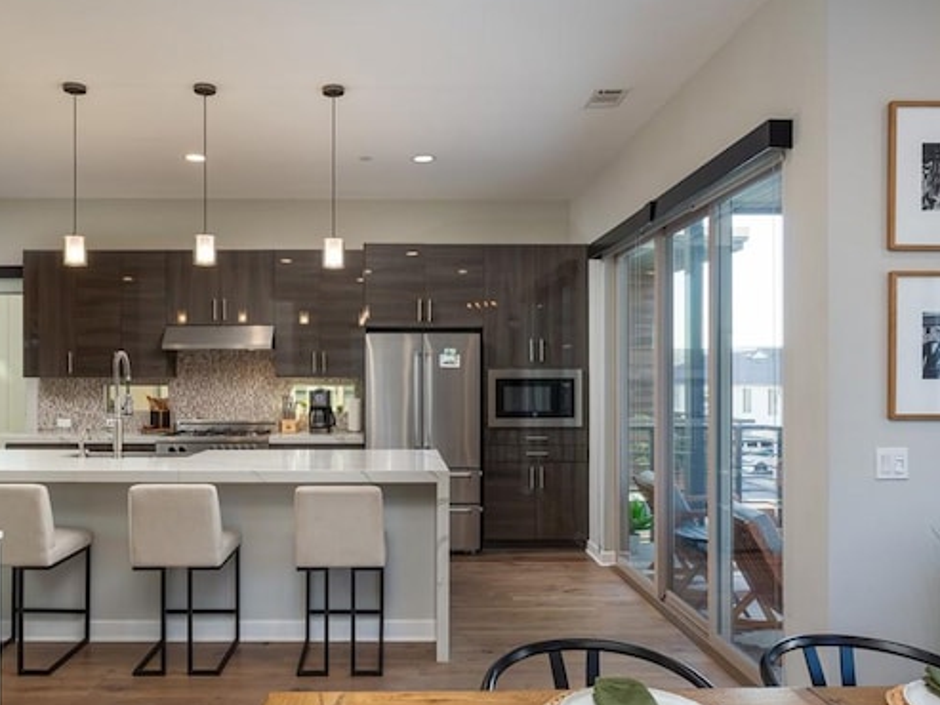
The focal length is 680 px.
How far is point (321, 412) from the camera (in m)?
5.88
